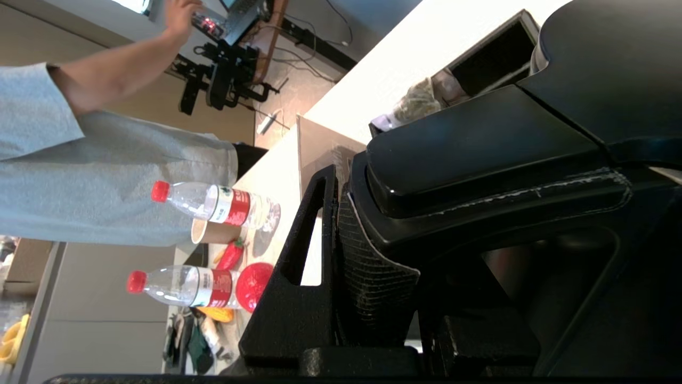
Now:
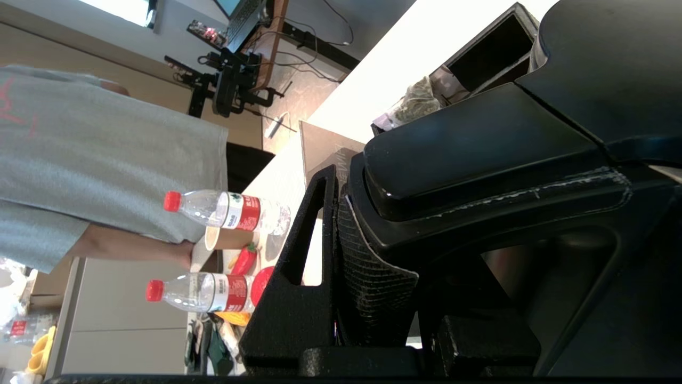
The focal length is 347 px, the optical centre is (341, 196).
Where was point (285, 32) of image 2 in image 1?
[284, 28]
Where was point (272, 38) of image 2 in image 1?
[270, 33]
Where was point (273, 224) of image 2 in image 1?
[262, 220]
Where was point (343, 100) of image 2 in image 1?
[340, 99]
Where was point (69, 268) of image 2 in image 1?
[47, 255]
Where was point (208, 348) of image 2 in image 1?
[188, 343]
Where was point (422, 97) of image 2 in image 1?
[423, 98]
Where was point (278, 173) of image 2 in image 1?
[271, 168]
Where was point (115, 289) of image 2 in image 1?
[95, 279]
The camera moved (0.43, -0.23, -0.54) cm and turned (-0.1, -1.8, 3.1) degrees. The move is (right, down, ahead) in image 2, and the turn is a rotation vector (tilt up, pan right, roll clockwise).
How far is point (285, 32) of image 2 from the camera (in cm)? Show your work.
Same point in image 1: (284, 28)
Lens distortion: small
Without the rotation = (284, 28) rotated by (0.1, 1.8, -3.1) degrees = (286, 31)
Parallax in x = 286 - 285 = 1 px, too small to triangulate
Depth by eye ≈ 138.5 cm
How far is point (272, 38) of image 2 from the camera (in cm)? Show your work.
Same point in image 1: (270, 33)
Lens distortion: small
Without the rotation = (270, 33) rotated by (0.1, 1.8, -3.1) degrees = (273, 37)
Parallax in x = 273 - 272 = 1 px, too small to triangulate
Depth by eye ≈ 110.0 cm
